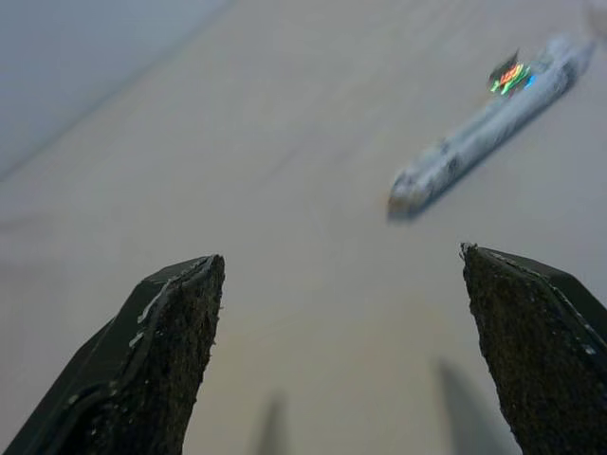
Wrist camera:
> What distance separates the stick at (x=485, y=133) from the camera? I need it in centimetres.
Close to 21.2 centimetres.
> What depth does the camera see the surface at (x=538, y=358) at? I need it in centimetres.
7.1 centimetres from the camera.
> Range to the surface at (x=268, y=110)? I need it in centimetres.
It's roughly 37.6 centimetres from the lens.
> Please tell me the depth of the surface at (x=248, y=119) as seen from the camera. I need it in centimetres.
Depth: 38.2 centimetres.
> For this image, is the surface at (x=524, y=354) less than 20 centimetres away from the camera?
yep
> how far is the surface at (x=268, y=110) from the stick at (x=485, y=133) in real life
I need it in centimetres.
Close to 22.1 centimetres.
